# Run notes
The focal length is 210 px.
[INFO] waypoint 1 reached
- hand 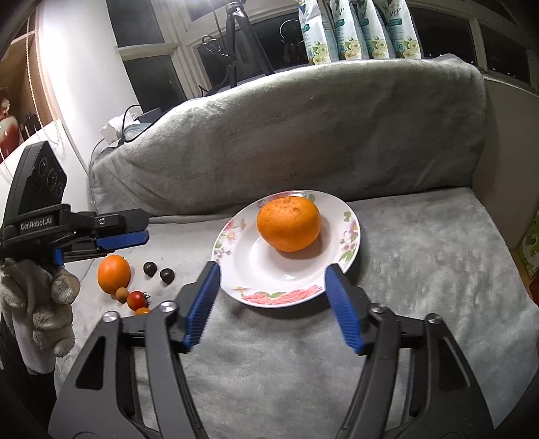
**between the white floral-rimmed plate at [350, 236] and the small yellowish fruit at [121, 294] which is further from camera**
small yellowish fruit

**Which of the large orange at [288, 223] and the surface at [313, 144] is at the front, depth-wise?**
large orange at [288, 223]

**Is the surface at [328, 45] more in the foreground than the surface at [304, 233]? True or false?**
false

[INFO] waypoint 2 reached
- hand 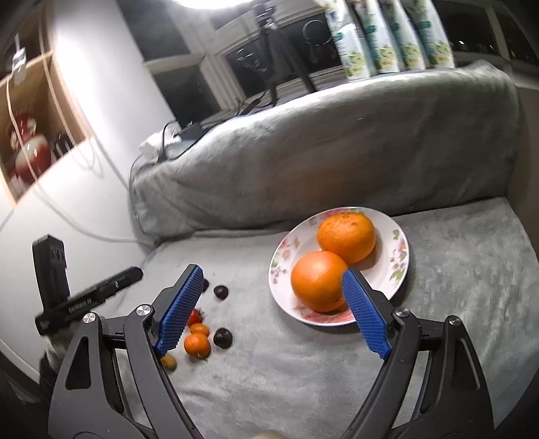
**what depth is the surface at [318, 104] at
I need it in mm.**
222

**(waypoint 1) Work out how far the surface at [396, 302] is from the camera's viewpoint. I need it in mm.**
158

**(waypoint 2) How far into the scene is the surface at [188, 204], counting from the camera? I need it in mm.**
404

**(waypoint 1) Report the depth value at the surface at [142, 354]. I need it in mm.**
180

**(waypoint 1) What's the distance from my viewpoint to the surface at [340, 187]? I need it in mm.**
282

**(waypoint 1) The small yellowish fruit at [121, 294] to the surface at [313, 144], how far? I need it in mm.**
373

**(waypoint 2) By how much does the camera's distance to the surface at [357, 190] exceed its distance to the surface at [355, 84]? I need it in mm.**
68

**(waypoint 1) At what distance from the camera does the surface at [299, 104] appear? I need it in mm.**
221

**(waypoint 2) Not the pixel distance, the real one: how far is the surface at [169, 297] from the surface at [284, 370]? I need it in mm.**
172

